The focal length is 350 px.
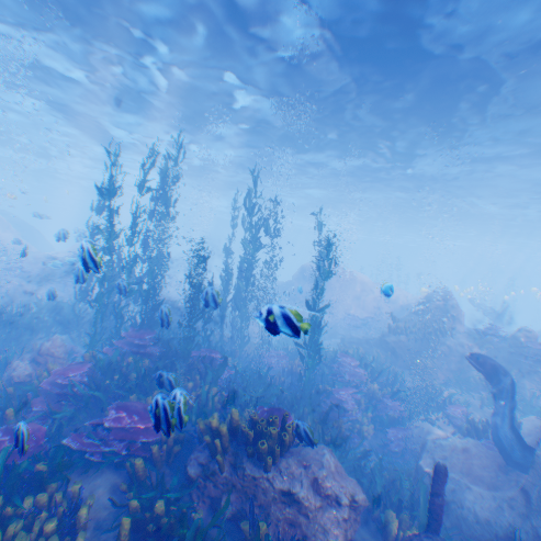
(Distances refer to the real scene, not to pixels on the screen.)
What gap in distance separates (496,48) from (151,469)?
15.3 metres

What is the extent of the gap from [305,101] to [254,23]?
18.0 ft

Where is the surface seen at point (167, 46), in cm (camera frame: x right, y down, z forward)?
(-415, -906, 1362)

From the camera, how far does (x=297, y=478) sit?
20.7 feet

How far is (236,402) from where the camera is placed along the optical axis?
9.01m

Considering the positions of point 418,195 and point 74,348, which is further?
point 418,195

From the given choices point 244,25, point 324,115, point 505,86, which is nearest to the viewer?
point 244,25

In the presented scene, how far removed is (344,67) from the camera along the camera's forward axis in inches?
525

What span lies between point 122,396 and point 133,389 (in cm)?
31

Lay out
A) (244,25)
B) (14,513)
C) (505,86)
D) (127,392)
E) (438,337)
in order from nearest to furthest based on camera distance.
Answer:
(14,513), (127,392), (244,25), (505,86), (438,337)

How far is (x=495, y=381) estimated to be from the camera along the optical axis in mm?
10298

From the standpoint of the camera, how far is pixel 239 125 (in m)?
20.7

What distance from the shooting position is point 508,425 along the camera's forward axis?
9121 mm

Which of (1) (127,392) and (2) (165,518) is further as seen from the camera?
(1) (127,392)

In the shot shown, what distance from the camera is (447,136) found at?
18169mm

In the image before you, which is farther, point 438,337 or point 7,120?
point 7,120

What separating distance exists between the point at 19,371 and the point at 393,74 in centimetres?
1606

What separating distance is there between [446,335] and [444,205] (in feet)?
68.8

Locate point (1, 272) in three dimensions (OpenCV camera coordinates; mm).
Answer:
(-16495, 60, 21755)

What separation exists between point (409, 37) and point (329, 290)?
1789 centimetres

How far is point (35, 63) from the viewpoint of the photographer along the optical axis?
16.6 meters

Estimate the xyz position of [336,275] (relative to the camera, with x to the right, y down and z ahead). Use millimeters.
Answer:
(5032, 332, 26791)

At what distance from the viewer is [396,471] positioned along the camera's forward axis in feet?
31.6
